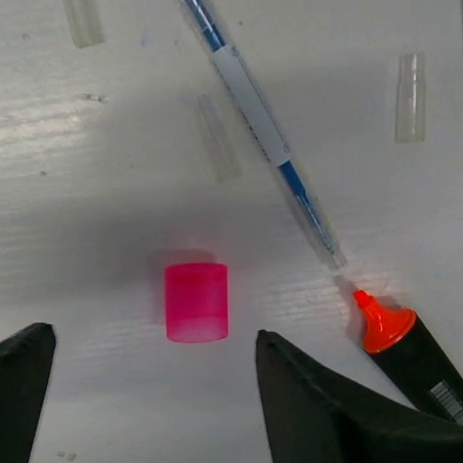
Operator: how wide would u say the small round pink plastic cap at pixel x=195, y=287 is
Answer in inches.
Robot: 1.0
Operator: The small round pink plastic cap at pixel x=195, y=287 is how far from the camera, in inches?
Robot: 7.4
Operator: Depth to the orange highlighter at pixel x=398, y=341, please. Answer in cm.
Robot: 20.0
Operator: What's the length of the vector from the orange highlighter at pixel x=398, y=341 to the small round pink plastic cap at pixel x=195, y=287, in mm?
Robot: 93
